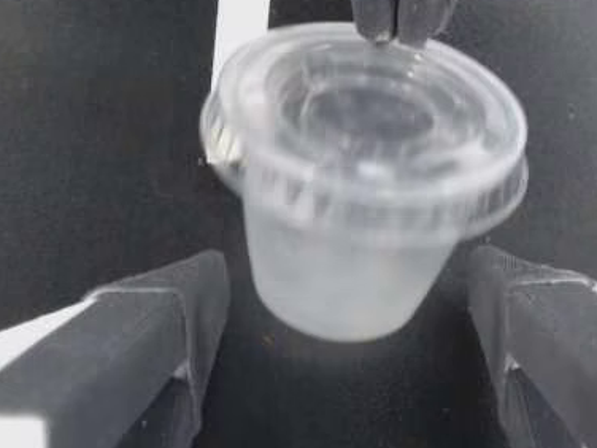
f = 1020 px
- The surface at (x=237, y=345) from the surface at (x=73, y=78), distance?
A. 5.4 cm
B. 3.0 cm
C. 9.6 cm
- A
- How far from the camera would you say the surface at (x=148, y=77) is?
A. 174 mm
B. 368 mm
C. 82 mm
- A
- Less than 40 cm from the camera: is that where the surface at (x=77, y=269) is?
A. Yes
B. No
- A
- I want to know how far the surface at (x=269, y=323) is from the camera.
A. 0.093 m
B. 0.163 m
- B
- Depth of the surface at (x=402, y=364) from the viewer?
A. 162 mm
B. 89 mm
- A
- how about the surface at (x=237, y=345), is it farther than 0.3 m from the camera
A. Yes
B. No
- B
